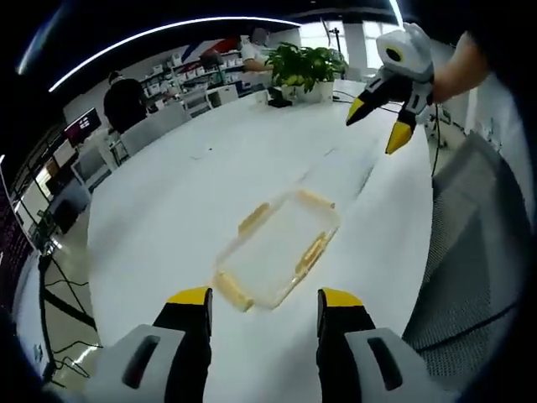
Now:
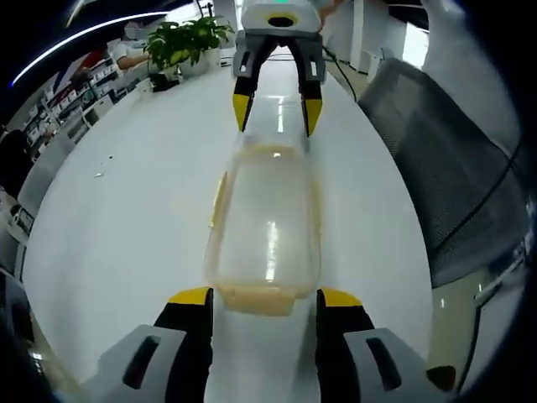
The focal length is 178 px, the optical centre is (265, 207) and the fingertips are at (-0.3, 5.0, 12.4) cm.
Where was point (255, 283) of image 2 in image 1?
[236, 281]
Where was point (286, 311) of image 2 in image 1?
[242, 309]
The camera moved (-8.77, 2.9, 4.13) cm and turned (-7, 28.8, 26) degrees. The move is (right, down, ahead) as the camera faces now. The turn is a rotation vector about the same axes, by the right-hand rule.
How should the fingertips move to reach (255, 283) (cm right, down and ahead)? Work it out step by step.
Same point in image 1: (236, 281)
Lens distortion: small
Without the rotation = (236, 281) rotated by (7, -28.8, -26) degrees = (174, 295)
Parallax in x = 174 - 255 = -81 px
Pixels from centre = 174 - 265 = -91 px
Depth = (focal length * move right - pixels from centre * move ahead) / parallax = (178 * (-8.77) - (-91) * 4.13) / (-81) = (-1561.06 - (-375.83)) / (-81) = -1185.23 / (-81) = 14.6 cm
Right of the camera ~ -0.9 cm
Down from the camera ~ 6.6 cm
Offset = (right, down, depth) - fingertips = (-0.9, 6.6, 14.6) - (-0.3, 5.0, 12.4) = (-0.6, 1.6, 2.2) cm
Between the fingers? no
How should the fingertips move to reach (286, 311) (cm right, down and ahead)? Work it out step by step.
Same point in image 1: (242, 309)
Lens distortion: significant, but it mostly cancels in the depth
Without the rotation = (242, 309) rotated by (7, -28.8, -26) degrees = (195, 314)
Parallax in x = 195 - 286 = -91 px
Pixels from centre = 195 - 265 = -70 px
Depth = (focal length * move right - pixels from centre * move ahead) / parallax = (178 * (-8.77) - (-70) * 4.13) / (-91) = (-1561.06 - (-289.1)) / (-91) = -1271.96 / (-91) = 14.0 cm
Right of the camera ~ 1.9 cm
Down from the camera ~ 9.4 cm
Offset = (right, down, depth) - fingertips = (1.9, 9.4, 14.0) - (-0.3, 5.0, 12.4) = (2.2, 4.4, 1.6) cm
Between the fingers? no
